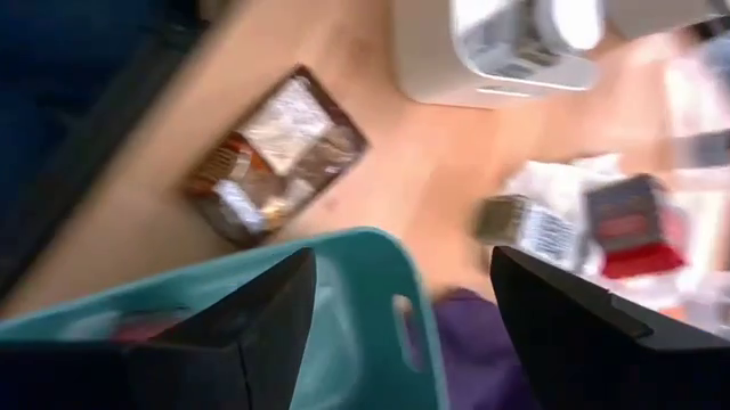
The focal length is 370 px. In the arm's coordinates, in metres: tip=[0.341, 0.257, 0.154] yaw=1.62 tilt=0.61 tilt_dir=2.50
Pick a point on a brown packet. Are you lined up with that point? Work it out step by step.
Brown packet: pixel (277, 154)
Where the gripper would land if it went straight down: (282, 252)
Error right in the picture ~ -0.010 m
Error up in the picture ~ 0.063 m
Picture right, in the arm's axes = (cos(yaw), sin(yaw)) = (cos(1.62), sin(1.62)) = (-0.049, 0.999)
Picture up, in the arm's axes = (-sin(yaw), cos(yaw)) = (-0.999, -0.049)
Move = error right * picture right + error up * picture up = -0.010 * (-0.049, 0.999) + 0.063 * (-0.999, -0.049) = (-0.062, -0.013) m
New position = tip + move = (0.341, 0.257) + (-0.062, -0.013) = (0.279, 0.244) m
Length of the move = sqrt((-0.062)**2 + (-0.013)**2) = 0.063 m
Lined up (within 0.02 m)? 0.063 >= 0.02, so no
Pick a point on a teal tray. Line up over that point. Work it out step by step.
Teal tray: pixel (341, 273)
Where the gripper would land if it went straight down: (282, 252)
Error right in the picture ~ 0.039 m
Error up in the picture ~ -0.015 m
Picture right, in the arm's axes = (cos(yaw), sin(yaw)) = (cos(1.62), sin(1.62)) = (-0.049, 0.999)
Picture up, in the arm's axes = (-sin(yaw), cos(yaw)) = (-0.999, -0.049)
Move = error right * picture right + error up * picture up = 0.039 * (-0.049, 0.999) + (-0.015) * (-0.999, -0.049) = (0.013, 0.040) m
New position = tip + move = (0.341, 0.257) + (0.013, 0.040) = (0.354, 0.297) m
Length of the move = sqrt(0.013**2 + 0.040**2) = 0.042 m
Lined up before moving (within 0.02 m)? 0.042 >= 0.02, so no
